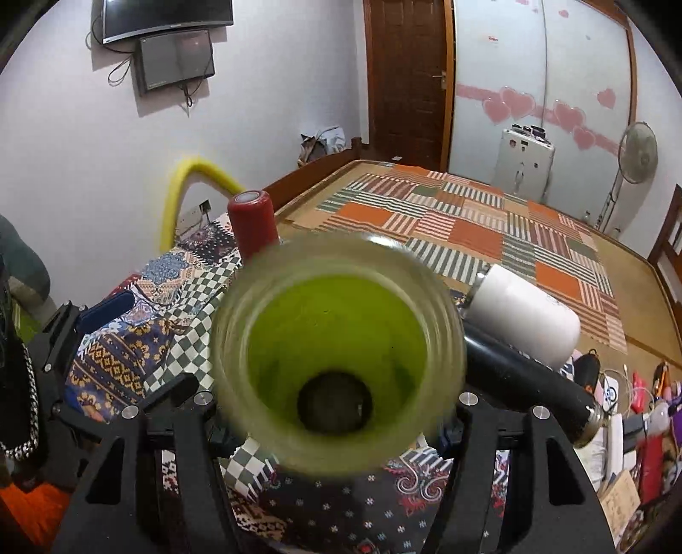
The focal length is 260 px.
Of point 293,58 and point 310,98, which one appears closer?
point 293,58

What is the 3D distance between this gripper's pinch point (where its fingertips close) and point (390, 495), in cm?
15.4

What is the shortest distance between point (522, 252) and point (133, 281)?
3.597 ft

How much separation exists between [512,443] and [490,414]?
0.016 metres

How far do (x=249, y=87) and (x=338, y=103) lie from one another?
112.7 cm

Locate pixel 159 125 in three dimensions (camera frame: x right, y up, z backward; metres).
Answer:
(-0.803, 0.725, -0.856)

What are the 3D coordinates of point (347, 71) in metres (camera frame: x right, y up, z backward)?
(0.136, 2.047, -1.955)

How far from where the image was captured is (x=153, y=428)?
0.064 m

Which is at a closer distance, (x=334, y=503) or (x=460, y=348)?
(x=460, y=348)

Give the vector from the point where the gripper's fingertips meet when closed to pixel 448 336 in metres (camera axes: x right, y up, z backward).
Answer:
(0.035, 0.020, 0.054)

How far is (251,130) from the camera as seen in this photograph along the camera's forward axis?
1366 millimetres

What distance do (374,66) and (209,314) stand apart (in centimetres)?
287.0

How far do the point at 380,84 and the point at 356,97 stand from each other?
29.6cm

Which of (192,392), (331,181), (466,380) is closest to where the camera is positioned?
(192,392)

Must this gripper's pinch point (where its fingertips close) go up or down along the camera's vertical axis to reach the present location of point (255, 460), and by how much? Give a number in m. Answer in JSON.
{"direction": "down", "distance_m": 0.126}

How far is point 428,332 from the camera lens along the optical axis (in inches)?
2.96

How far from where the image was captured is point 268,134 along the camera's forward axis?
1506 millimetres

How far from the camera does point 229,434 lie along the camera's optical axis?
2.79 inches

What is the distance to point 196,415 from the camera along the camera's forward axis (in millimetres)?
70

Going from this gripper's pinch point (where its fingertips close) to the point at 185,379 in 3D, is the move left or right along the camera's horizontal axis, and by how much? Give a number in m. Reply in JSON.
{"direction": "left", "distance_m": 0.080}

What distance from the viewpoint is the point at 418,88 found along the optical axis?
195.7 cm

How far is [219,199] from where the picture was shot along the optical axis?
1.374 metres

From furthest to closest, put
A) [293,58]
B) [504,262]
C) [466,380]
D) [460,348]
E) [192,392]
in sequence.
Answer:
[293,58]
[504,262]
[466,380]
[192,392]
[460,348]

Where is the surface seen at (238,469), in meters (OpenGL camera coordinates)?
(-0.087, -0.172, -0.185)

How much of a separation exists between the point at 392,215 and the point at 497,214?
44.8cm

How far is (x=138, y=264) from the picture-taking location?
102.3cm

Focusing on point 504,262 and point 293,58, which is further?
point 293,58
